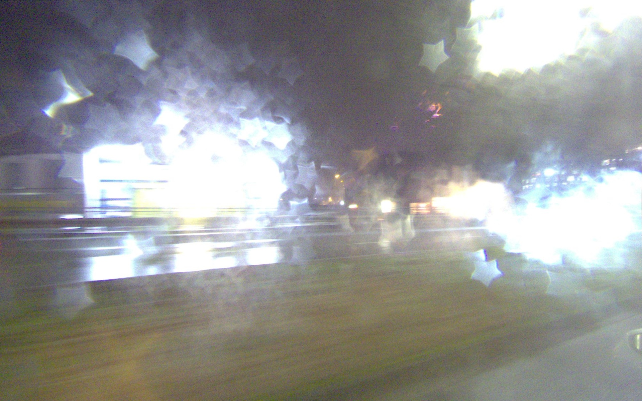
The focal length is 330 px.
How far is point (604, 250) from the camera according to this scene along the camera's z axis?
31.8 feet

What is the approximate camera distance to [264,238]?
14061 millimetres

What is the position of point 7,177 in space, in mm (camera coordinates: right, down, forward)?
(-20763, -1585, 21628)

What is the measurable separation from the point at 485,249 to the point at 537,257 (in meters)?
1.38

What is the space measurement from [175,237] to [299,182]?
21.2 ft

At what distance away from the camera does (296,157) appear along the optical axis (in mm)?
17099

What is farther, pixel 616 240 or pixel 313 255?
pixel 616 240

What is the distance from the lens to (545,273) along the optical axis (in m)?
6.22

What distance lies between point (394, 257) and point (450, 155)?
15260 millimetres

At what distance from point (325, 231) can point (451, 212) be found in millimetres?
9407

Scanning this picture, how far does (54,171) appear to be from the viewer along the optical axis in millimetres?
21977

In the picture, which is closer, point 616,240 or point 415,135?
point 415,135

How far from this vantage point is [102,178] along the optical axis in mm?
25136

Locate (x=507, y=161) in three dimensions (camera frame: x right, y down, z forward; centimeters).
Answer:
(451, -98, 810)

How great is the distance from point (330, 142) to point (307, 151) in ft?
5.47

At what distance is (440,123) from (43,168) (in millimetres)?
25586

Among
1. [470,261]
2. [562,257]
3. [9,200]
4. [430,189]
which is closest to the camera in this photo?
[470,261]

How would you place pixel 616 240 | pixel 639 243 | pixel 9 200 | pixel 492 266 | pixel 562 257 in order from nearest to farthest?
pixel 492 266 < pixel 562 257 < pixel 639 243 < pixel 616 240 < pixel 9 200

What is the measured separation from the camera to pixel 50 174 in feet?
72.3

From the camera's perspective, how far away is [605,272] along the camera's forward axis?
6311 millimetres

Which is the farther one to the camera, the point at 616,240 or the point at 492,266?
the point at 616,240

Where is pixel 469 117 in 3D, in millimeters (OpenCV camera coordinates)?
(2536, -1437, 5730)

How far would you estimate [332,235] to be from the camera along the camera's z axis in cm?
1611
